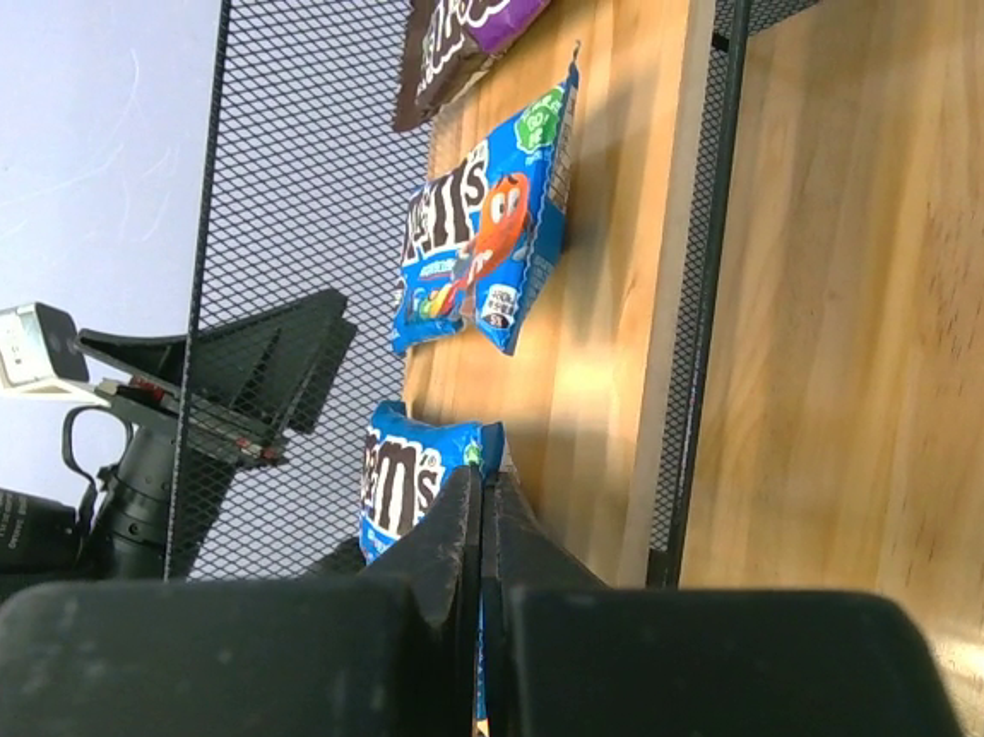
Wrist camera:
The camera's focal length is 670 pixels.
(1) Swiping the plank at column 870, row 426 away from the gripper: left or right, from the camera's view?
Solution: right
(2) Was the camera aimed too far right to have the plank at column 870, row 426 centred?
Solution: no
